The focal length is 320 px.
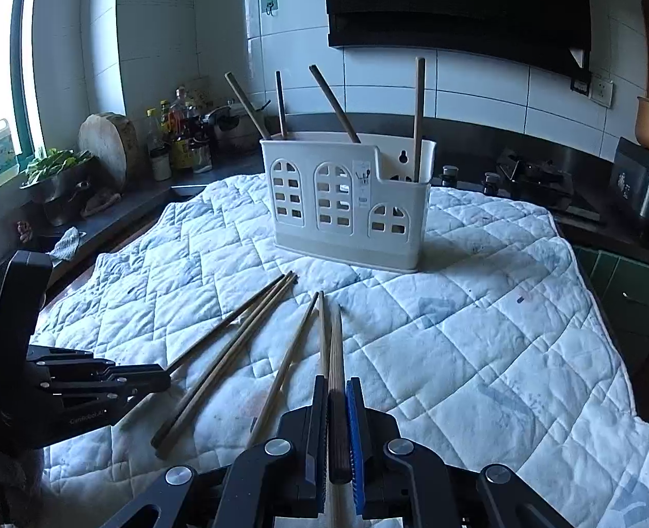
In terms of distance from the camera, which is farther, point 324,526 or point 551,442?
point 551,442

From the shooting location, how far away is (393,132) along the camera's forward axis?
41.56 inches

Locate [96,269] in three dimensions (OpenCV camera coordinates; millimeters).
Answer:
(-363, -5, 414)

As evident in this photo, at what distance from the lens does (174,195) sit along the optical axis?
0.858m

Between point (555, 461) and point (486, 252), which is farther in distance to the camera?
point (486, 252)

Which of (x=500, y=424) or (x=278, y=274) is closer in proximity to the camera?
(x=500, y=424)

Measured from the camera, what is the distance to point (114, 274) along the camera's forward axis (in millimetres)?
399

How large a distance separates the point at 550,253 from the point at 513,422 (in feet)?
0.994

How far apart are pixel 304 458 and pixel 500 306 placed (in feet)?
0.963

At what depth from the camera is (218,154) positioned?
107.6 cm

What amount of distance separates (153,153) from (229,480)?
107.7cm

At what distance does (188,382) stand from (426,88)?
111.4 cm

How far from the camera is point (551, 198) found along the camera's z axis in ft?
2.143

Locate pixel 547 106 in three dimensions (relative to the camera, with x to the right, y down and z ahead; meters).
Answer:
(0.755, -0.584, 0.805)

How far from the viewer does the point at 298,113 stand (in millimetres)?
1148

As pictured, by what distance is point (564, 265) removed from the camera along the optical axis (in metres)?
0.352

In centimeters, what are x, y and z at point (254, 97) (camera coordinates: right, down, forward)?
(-28.6, -69.4, 116.2)

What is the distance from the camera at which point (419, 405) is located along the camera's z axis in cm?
20.9

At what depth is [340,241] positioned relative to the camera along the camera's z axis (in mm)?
366

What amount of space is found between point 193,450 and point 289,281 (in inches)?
8.03

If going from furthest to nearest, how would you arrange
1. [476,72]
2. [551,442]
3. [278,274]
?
[476,72], [278,274], [551,442]

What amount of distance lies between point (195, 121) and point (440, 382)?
1.027 m

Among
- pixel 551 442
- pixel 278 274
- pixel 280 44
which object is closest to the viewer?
pixel 551 442
